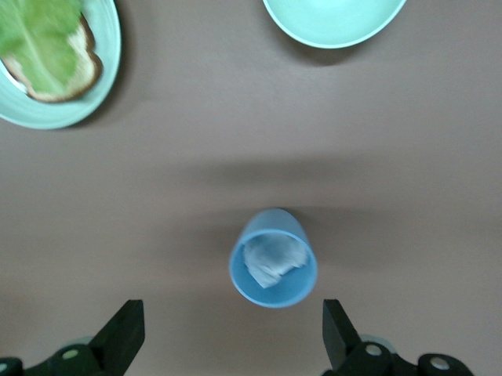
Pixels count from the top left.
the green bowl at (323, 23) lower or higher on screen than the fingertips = higher
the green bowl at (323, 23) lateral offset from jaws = right by 8.1 centimeters
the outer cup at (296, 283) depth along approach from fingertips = 13.9 centimeters
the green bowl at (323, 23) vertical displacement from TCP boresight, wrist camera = up by 21.9 centimeters
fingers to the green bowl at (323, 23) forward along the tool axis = 16.1 centimeters
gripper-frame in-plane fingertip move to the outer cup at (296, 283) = right by 5.4 centimeters; down by 4.3 centimeters
